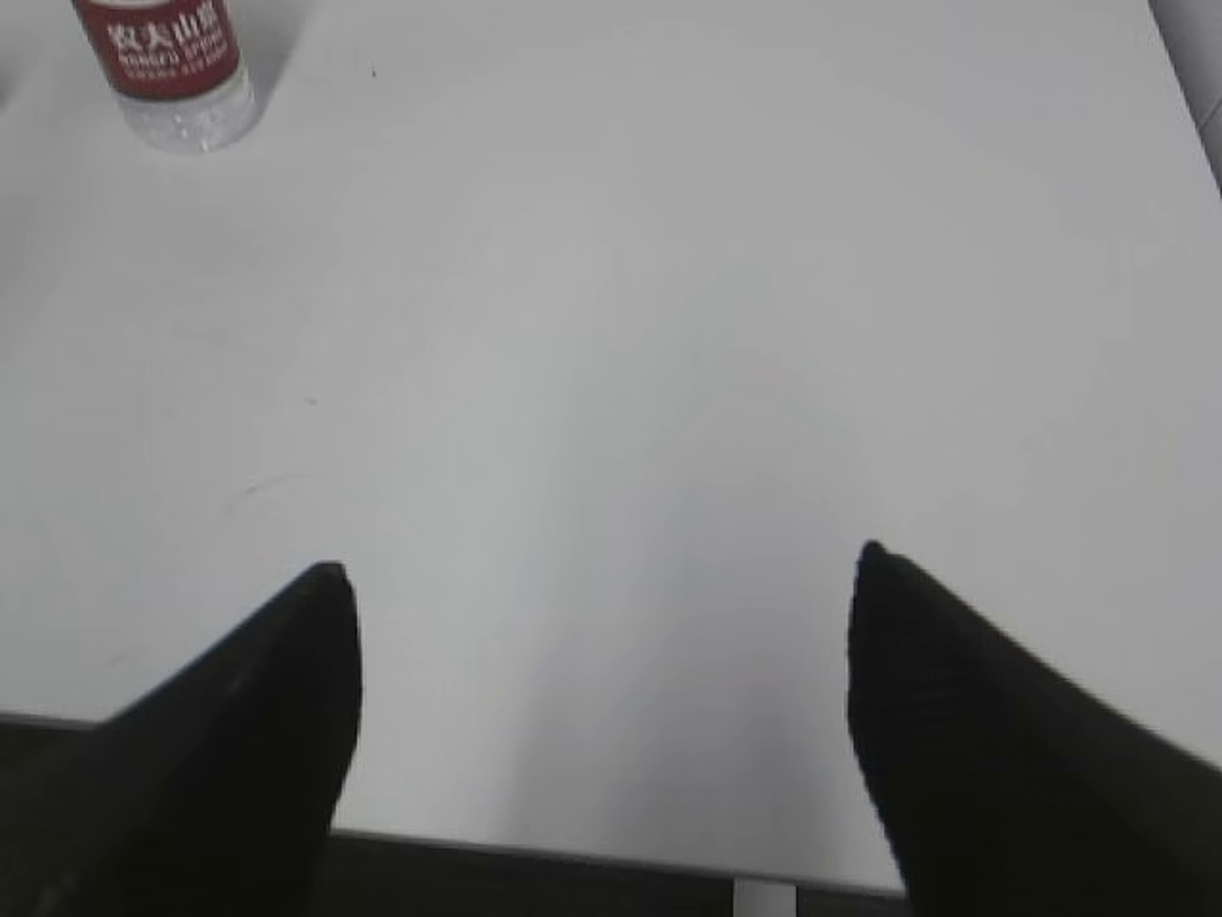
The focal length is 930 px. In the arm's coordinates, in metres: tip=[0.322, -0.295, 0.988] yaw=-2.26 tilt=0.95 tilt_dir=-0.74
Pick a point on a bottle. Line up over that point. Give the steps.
Bottle: pixel (174, 65)
Going straight down, the gripper lands at: (552, 828)
Gap right in the picture ≈ -0.177 m
Gap up in the picture ≈ 0.320 m
Picture right, in the arm's axes = (cos(yaw), sin(yaw)) = (cos(-2.26), sin(-2.26)) = (-0.636, -0.772)
Picture up, in the arm's axes = (-sin(yaw), cos(yaw)) = (0.772, -0.636)
Move = gap right × picture right + gap up × picture up = -0.177 × (-0.636, -0.772) + 0.320 × (0.772, -0.636) = (0.360, -0.067) m
Goal = tip + move = (0.322, -0.295) + (0.360, -0.067) = (0.682, -0.362) m
Length of the move = √(0.360² + (-0.067)²) = 0.366 m
Lined up to begin with (within 0.02 m)? 0.366 ≥ 0.02, so no
